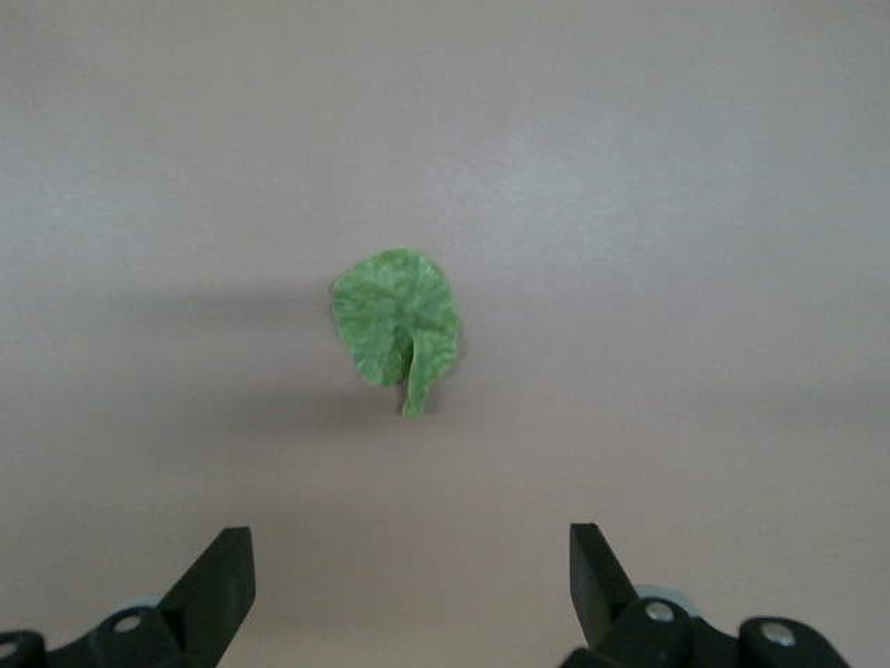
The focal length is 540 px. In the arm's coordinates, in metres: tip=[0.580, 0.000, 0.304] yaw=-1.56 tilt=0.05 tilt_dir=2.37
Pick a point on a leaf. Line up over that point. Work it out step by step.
Leaf: pixel (394, 302)
Spot straight below the gripper: (443, 357)
Error right in the picture ≈ -0.041 m
Error up in the picture ≈ 0.044 m
Picture right, in the arm's axes = (cos(yaw), sin(yaw)) = (cos(-1.56), sin(-1.56)) = (0.011, -1.000)
Picture up, in the arm's axes = (-sin(yaw), cos(yaw)) = (1.000, 0.011)
Move = error right × picture right + error up × picture up = -0.041 × (0.011, -1.000) + 0.044 × (1.000, 0.011) = (0.044, 0.041) m
New position = tip + move = (0.580, 0.000) + (0.044, 0.041) = (0.624, 0.041) m
Distance to move = √(0.044² + 0.041²) = 0.060 m
Already lined up (within 0.02 m)? 0.060 ≥ 0.02, so no
